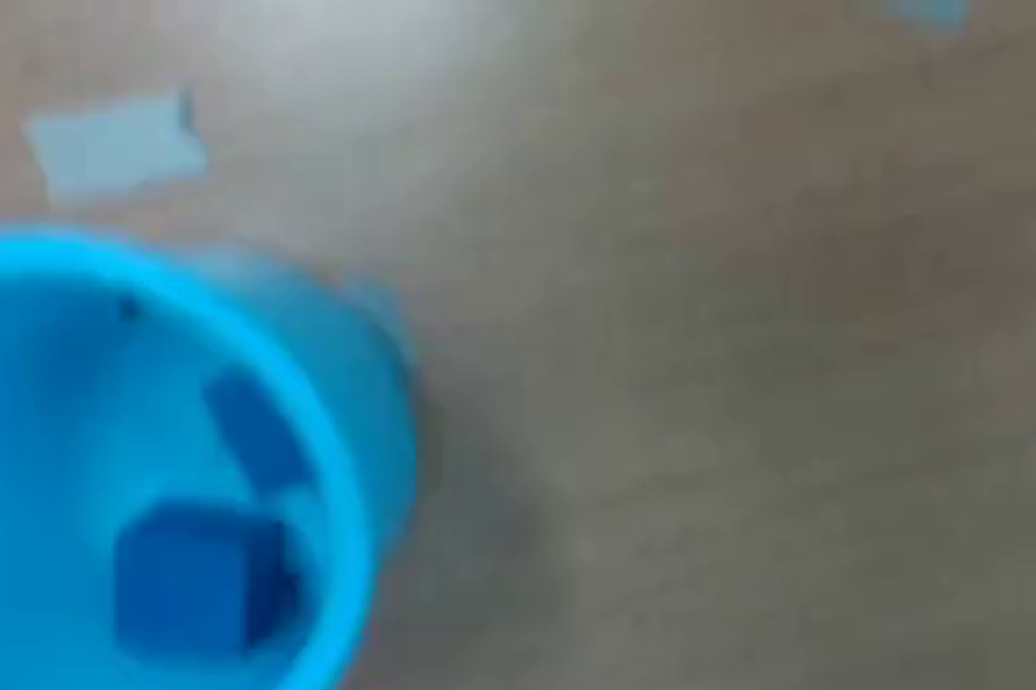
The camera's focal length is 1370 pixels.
If a level laser beam moves downward across the image from its top, which of the blue cube @ x=200, y=570 or the light blue cup does it cross first?
1. the light blue cup
2. the blue cube
-> 1
For the light blue cup to be kept by the crop, which half of the frame should be trimmed off, right or left?
1. left
2. right
-> 2
